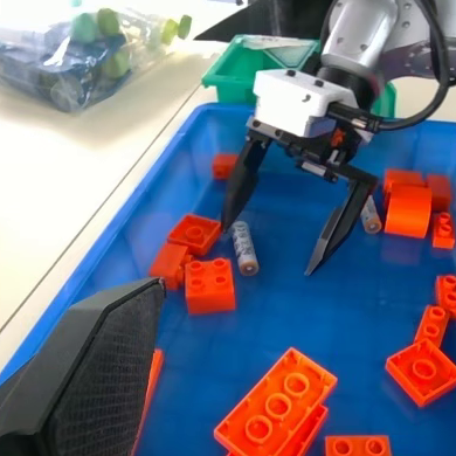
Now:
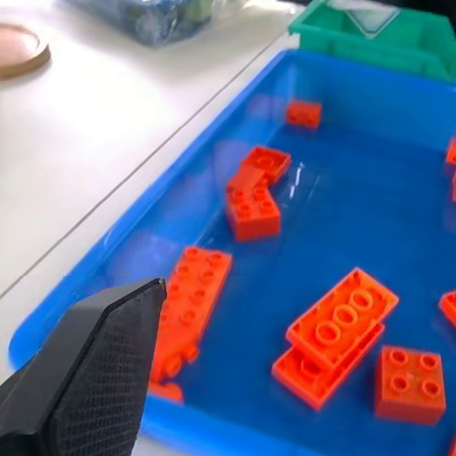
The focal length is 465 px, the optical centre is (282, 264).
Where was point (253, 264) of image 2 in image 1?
[186, 354]
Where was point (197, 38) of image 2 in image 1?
[119, 94]
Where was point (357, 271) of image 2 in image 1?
[291, 351]
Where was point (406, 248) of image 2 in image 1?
[347, 305]
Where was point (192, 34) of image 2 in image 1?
[113, 91]
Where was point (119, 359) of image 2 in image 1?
on the gripper
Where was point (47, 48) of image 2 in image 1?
out of view
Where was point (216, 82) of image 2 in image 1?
[141, 142]
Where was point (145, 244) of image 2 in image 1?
hidden
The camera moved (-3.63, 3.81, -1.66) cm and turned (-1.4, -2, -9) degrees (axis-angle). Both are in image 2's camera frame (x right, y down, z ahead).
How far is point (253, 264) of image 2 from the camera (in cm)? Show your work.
In image 1: (186, 354)
Lens distortion: small
Without the rotation = (186, 354) rotated by (1.4, 2, 9) degrees = (191, 327)
Parallax in y = 327 - 264 = 63 px
Pixels from centre = 327 - 264 = 63 px
Depth = (focal length * move down - pixels from centre * move ahead) / parallax = (465 * 3.81 - 63 * (-1.66)) / 63 = (1771.65 - (-104.58)) / 63 = 1876.23 / 63 = 29.8 cm
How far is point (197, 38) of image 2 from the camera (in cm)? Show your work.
In image 1: (119, 94)
Lens distortion: small
Without the rotation = (119, 94) rotated by (1.4, 2, 9) degrees = (165, 61)
Parallax in x = 165 - 197 = -32 px
Pixels from centre = 165 - 282 = -117 px
Depth = (focal length * move right - pixels from centre * move ahead) / parallax = (465 * (-3.63) - (-117) * (-1.66)) / (-32) = (-1687.95 - 194.22) / (-32) = -1882.17 / (-32) = 58.8 cm
